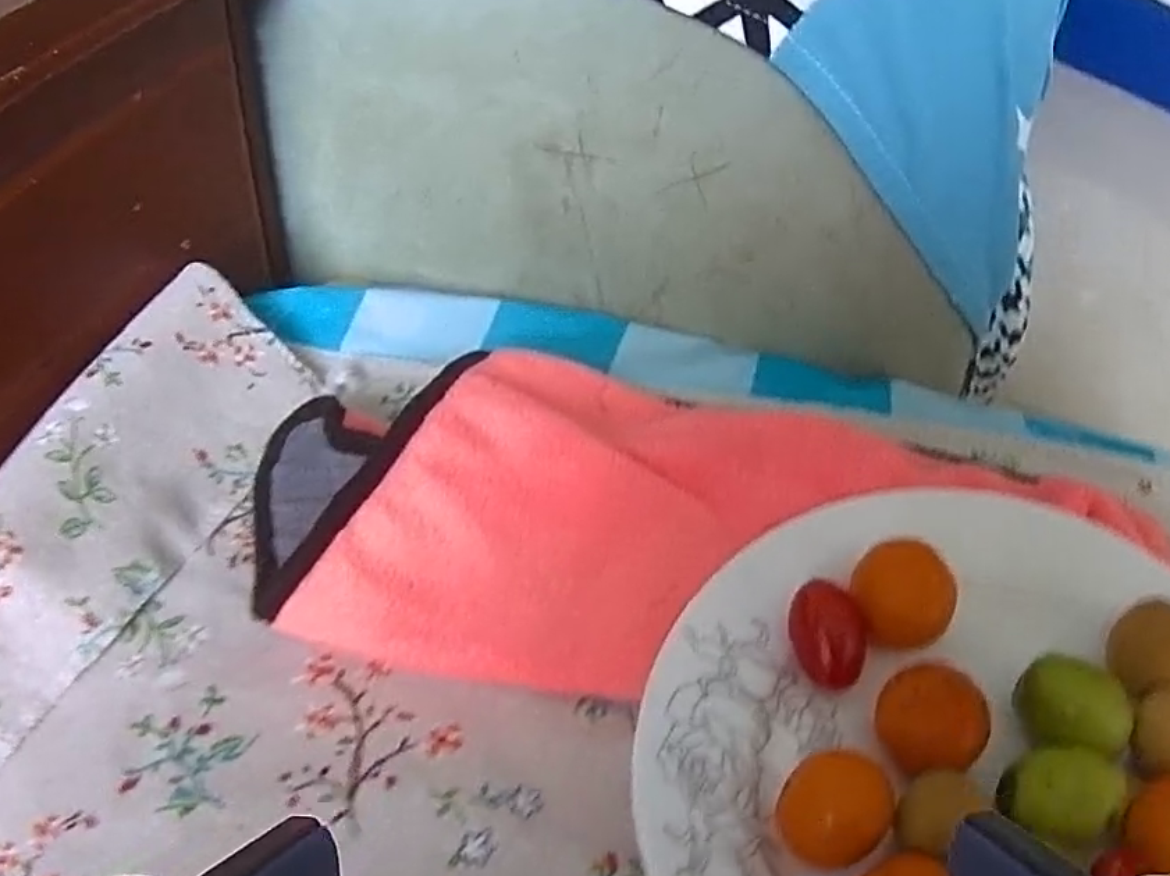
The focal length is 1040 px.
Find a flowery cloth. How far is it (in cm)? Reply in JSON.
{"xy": [70, 707], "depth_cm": 28.6}
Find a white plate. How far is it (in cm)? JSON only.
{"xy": [726, 719], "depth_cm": 27.2}
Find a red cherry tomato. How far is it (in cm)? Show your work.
Pixel: (827, 625)
Endpoints: (827, 580), (827, 687)
Span in pixels = 687 - 580 = 107 px
Actual span: about 2.9 cm
Distance from the camera = focal length * actual span / span in pixels = 1040 * 2.9 / 107 = 28.2 cm
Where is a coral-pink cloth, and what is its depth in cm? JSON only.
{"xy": [557, 512], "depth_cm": 30.7}
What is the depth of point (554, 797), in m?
0.27
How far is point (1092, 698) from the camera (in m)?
0.26
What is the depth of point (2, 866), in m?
0.25
